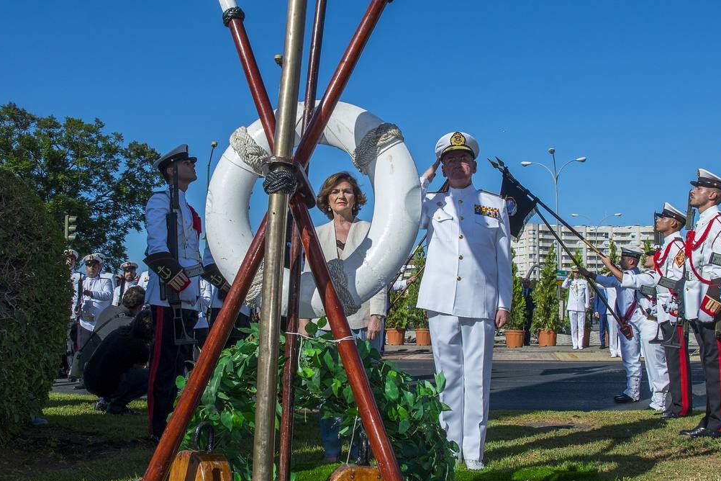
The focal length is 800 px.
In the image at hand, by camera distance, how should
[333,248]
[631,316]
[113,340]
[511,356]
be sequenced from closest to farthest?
[333,248] < [113,340] < [631,316] < [511,356]

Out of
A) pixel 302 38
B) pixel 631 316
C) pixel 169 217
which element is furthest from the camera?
pixel 631 316

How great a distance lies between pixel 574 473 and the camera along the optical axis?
496cm

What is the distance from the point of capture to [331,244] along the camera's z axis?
5.23m

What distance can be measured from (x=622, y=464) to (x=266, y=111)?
3.67 meters

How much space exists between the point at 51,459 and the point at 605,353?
15557mm

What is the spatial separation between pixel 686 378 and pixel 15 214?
629 cm

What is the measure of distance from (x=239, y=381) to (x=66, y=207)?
39369mm

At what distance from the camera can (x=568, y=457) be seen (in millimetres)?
5543

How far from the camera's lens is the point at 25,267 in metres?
5.80

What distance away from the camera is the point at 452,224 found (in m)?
5.45

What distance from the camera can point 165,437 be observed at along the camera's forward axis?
2900mm

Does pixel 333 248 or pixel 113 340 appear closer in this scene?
pixel 333 248

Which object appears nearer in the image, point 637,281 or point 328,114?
point 328,114

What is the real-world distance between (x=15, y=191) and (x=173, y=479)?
3696 mm

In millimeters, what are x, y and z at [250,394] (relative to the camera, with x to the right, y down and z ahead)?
(-451, 628, 3253)

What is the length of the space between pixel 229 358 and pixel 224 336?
0.96 feet

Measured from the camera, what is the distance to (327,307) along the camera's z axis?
2893 millimetres

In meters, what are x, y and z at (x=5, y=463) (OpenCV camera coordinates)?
(-2.43, 1.53, 5.47)

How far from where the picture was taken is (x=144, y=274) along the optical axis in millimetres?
16395

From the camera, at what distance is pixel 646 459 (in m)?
5.49

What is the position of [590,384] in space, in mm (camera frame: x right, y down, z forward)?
(3368, 2114, 11573)
